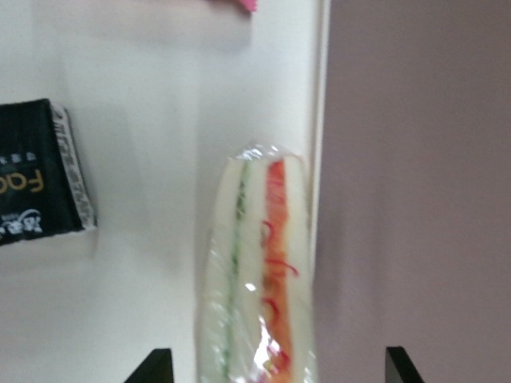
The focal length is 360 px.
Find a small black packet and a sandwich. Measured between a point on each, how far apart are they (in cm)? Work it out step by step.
Small black packet: at (38, 174), depth ~ 18.7 cm
Sandwich: at (255, 292), depth ~ 17.2 cm
Gap in the image plane ~ 13.0 cm
Depth gap = 18.7 - 17.2 = 1.5 cm
Straight-line distance = sqrt(gap in the image plane**2 + depth gap**2) = sqrt(13.0**2 + 1.5**2) = 13.1 cm
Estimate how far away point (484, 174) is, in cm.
26.0
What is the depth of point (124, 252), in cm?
22.5
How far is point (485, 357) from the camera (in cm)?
27.3
